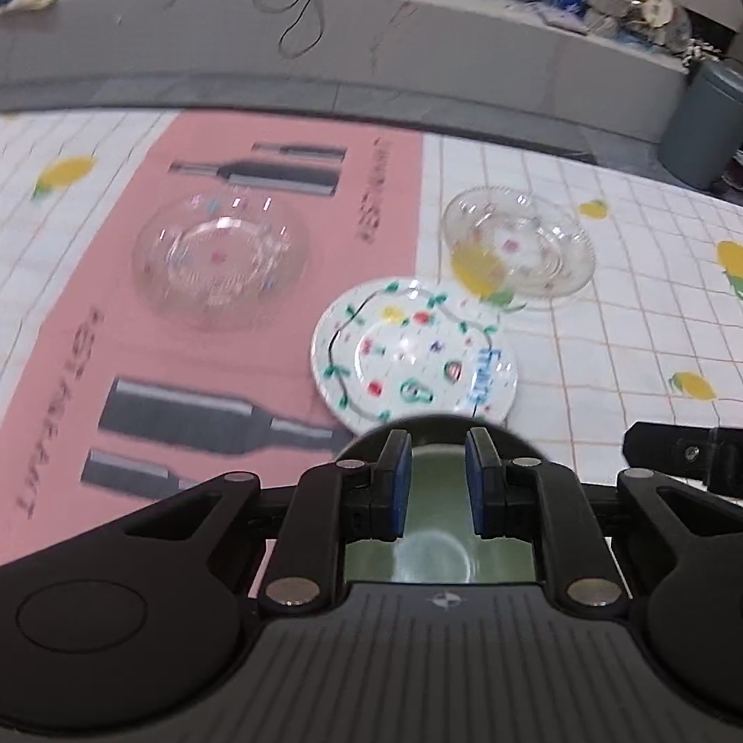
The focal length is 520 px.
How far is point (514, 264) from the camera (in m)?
0.467
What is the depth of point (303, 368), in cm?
35.2
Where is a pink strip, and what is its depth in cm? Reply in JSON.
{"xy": [236, 359], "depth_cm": 34.4}
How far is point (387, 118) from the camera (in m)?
1.383
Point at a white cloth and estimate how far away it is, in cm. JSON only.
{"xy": [649, 307], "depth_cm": 47.7}
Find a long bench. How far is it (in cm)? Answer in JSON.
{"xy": [443, 49], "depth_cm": 140.0}
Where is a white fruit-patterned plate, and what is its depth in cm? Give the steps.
Location: (412, 359)
Endpoints: (311, 361), (511, 344)
Span in pixels = sqrt((511 - 311)**2 + (361 - 344)**2) = 201 px
True span ~ 15.2 cm
Distance = focal length * true span / span in pixels = 520 * 15.2 / 201 = 39.3 cm
